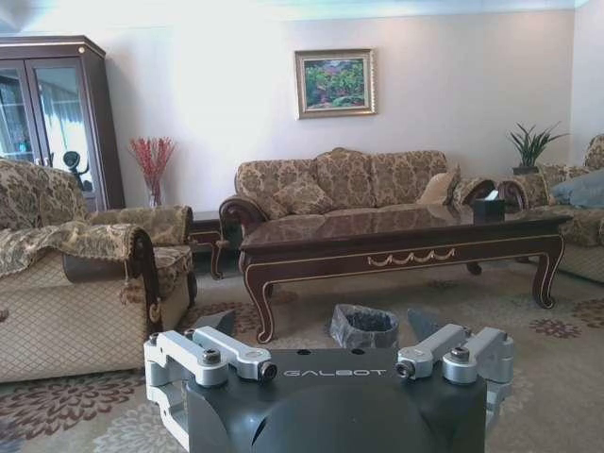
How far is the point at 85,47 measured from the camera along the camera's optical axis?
3.091 metres

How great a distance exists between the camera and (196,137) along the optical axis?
3682mm

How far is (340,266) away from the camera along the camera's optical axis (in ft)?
6.074

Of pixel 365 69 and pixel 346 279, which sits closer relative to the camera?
pixel 346 279

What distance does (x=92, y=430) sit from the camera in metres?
1.282

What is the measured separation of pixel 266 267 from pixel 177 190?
7.503 ft

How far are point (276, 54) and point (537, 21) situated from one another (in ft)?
8.979

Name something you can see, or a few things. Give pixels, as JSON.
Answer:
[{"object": "bin", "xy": [363, 327]}]

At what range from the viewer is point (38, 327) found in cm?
153.4

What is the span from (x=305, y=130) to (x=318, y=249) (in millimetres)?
2256

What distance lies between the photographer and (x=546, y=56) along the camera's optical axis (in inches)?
153.57

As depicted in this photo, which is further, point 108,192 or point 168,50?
point 168,50

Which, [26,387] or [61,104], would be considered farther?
[61,104]

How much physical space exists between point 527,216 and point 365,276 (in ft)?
3.666

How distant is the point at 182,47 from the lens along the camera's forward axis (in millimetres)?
3550

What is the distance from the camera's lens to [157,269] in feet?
5.715

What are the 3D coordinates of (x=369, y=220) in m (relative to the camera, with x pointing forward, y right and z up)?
(2.281, 0.399, 0.072)

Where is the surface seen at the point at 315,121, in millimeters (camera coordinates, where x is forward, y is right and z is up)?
(3776, 117, 1124)
